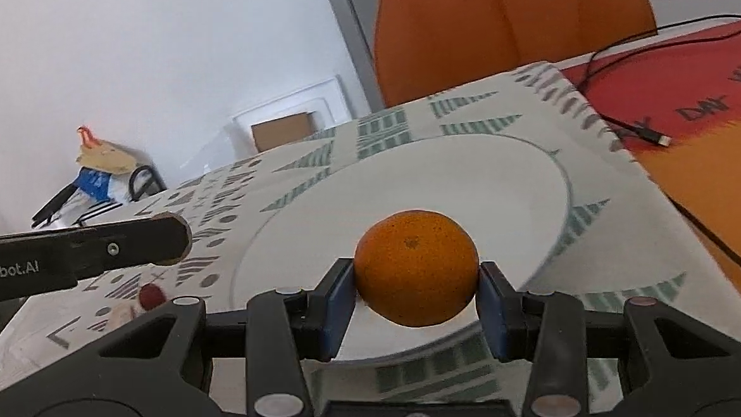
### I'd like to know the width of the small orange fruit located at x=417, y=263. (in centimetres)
I'd put it at 3.2 cm.

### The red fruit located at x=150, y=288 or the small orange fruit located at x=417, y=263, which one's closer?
the small orange fruit

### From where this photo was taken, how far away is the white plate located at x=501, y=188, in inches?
About 11.2 in.

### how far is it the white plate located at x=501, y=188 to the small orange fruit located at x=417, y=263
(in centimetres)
approx 17.7 cm

